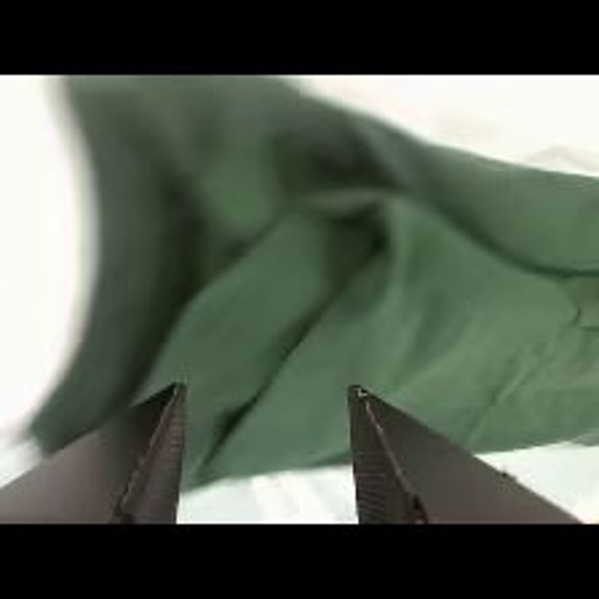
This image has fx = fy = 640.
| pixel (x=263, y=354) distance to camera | 30.1 centimetres |
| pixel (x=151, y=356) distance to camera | 27.6 centimetres |
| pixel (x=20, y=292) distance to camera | 24.1 centimetres |
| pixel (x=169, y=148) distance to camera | 23.9 centimetres |
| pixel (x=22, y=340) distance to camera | 25.0 centimetres |
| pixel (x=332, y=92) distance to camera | 25.9 centimetres |
